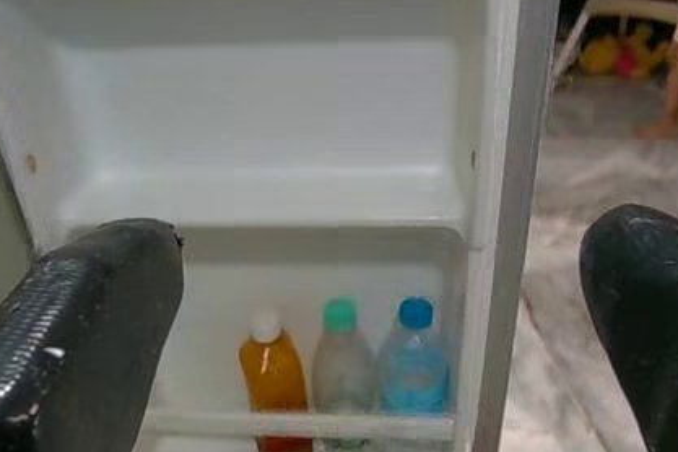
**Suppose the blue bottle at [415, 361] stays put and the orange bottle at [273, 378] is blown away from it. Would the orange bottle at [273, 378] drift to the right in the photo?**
No.

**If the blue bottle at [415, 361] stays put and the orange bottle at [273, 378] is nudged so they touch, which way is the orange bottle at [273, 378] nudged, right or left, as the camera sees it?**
Right.

